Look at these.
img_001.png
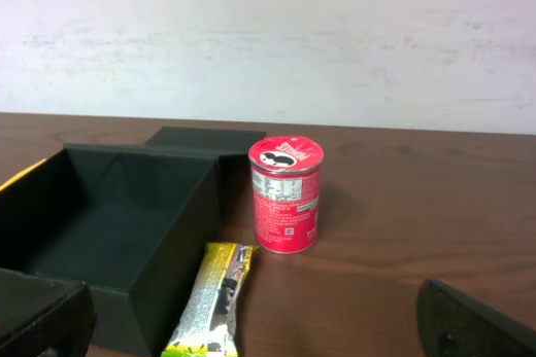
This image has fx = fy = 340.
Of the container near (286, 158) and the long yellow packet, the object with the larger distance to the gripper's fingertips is the container.
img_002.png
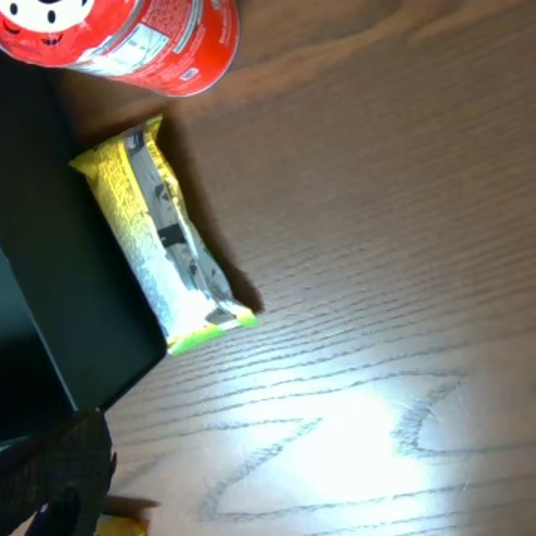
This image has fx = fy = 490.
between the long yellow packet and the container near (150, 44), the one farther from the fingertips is the long yellow packet.
